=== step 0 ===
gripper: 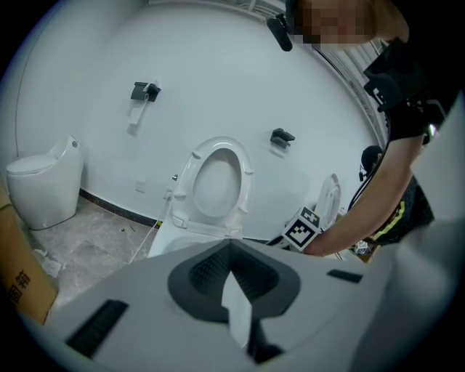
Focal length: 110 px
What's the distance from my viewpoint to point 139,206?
approx. 0.756 meters

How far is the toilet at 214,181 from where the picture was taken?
approx. 0.535 meters

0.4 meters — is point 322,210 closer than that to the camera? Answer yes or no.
no

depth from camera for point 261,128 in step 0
approx. 0.820 meters

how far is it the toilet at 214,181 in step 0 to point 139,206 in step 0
approx. 0.755 meters

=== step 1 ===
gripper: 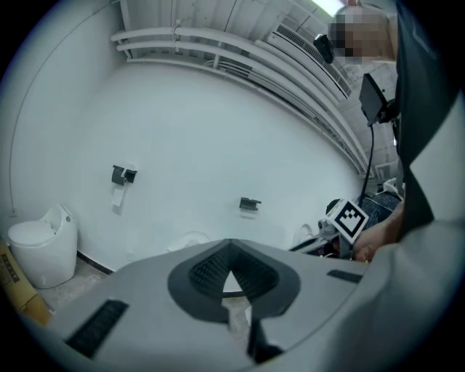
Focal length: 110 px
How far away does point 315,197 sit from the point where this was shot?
approx. 1.395 meters

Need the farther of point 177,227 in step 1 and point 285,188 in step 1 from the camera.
point 285,188 in step 1

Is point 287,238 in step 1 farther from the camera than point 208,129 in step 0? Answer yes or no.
yes

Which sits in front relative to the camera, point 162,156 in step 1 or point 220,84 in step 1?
point 162,156 in step 1

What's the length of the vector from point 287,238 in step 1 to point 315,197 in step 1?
approx. 0.771 meters

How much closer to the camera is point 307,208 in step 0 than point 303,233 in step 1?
0.650 meters

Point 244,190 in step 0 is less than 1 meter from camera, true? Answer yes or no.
yes

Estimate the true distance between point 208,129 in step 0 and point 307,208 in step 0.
approx. 0.778 meters

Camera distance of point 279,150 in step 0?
approx. 0.899 meters

